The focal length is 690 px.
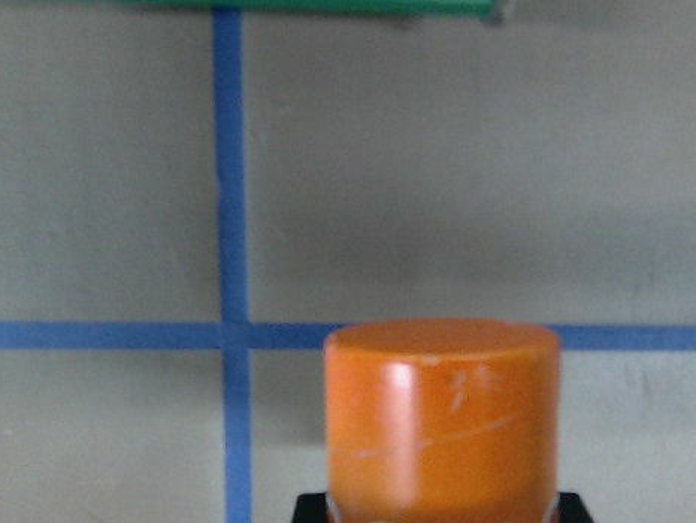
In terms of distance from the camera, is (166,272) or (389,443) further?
(166,272)

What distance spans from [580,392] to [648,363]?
2.9cm

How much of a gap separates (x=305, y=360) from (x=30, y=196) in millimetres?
113

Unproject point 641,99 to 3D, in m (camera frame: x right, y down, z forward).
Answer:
(0.110, -0.061, 0.253)

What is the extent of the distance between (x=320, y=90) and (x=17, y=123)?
0.345 ft

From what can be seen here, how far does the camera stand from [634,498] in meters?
0.27

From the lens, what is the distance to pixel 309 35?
246 mm

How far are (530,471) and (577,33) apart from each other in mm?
181

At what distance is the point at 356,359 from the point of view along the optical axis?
0.13 meters

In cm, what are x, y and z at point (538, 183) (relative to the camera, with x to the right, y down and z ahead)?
(7.1, -2.9, 25.4)

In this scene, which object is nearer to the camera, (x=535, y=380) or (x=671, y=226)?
(x=535, y=380)

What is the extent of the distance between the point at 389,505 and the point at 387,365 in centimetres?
2.6

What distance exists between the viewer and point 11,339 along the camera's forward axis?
255 mm

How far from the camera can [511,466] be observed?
124 mm

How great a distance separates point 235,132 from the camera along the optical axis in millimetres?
249

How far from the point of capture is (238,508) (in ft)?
0.86

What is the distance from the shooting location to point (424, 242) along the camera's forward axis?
0.837ft

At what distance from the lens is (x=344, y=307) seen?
257 millimetres

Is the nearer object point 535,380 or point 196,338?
point 535,380

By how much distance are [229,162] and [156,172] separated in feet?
0.09

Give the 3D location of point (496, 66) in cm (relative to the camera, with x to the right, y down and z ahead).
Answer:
(5.4, -7.1, 25.0)
